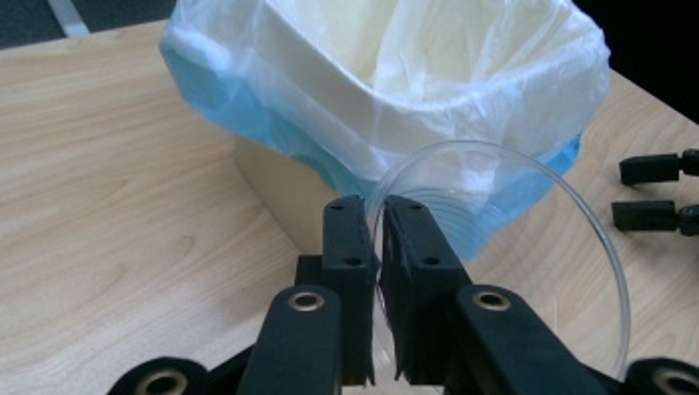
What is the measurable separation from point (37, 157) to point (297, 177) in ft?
0.614

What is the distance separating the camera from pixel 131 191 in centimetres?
28.0

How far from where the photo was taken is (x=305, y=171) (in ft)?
0.746

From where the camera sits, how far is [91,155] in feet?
0.956

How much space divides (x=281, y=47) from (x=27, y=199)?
0.657ft

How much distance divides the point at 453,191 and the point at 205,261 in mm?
163

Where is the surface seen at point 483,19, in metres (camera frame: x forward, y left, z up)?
(0.271, -0.081, 0.109)

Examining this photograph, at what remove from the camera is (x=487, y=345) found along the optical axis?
62 mm

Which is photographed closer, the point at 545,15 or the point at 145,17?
the point at 545,15

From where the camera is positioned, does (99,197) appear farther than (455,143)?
Yes

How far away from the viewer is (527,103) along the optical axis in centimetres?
18.9

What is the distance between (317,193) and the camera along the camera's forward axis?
0.226m

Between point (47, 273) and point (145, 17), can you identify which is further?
point (145, 17)

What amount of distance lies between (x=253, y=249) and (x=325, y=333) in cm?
21.7

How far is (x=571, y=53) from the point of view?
0.204m

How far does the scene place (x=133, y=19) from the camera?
147.0 centimetres

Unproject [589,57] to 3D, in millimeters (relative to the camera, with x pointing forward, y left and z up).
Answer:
(208, -111, 65)

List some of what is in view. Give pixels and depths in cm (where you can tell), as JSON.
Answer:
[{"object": "clear round plastic lid", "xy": [545, 269]}, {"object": "translucent white bag", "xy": [425, 49], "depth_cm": 31.3}, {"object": "blue bag", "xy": [205, 79], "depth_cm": 18.5}]
